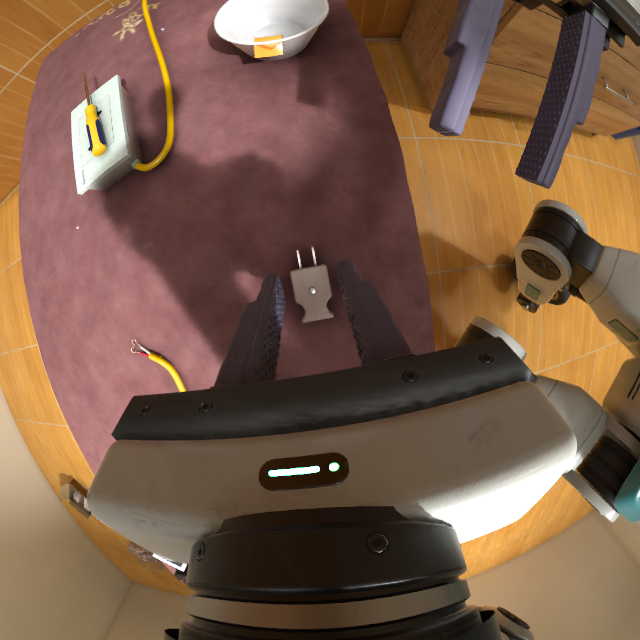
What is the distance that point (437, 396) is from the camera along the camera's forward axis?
6.4cm

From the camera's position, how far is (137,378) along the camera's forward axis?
261mm

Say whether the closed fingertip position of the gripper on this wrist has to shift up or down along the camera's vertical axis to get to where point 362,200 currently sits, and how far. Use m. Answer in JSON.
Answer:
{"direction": "up", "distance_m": 0.075}

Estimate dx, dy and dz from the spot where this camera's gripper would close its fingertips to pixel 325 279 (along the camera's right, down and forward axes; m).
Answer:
(0.011, -0.004, 0.019)

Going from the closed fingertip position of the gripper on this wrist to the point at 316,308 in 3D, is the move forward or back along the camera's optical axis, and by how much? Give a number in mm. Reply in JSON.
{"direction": "forward", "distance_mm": 24}

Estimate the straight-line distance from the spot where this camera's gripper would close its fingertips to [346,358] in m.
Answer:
0.09

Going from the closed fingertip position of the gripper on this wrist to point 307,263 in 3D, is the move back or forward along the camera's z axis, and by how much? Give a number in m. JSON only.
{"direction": "forward", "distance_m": 0.031}

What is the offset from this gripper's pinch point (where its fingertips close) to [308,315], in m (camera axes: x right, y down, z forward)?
(-0.002, 0.024, 0.025)

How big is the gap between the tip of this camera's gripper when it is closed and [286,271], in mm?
41

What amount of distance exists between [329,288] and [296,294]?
0.03 metres

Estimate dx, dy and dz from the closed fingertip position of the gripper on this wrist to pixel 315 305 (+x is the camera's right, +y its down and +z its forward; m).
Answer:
(0.003, 0.016, 0.023)

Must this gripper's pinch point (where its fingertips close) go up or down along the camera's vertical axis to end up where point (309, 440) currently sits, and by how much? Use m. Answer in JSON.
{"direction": "down", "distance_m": 0.055}

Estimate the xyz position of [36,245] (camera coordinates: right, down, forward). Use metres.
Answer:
(-0.378, -0.099, 0.228)

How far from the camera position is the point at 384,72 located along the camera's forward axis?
0.61m

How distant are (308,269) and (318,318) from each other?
0.134 ft

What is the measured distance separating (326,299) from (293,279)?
0.103 ft

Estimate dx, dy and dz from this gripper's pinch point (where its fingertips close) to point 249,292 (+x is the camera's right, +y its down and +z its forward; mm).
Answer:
(-55, 4, 36)

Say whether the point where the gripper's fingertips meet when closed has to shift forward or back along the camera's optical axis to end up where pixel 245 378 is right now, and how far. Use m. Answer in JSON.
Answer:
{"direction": "back", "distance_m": 0.104}

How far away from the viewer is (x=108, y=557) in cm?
115.4

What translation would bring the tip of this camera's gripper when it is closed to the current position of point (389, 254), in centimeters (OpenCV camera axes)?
(6.7, -2.9, 2.9)
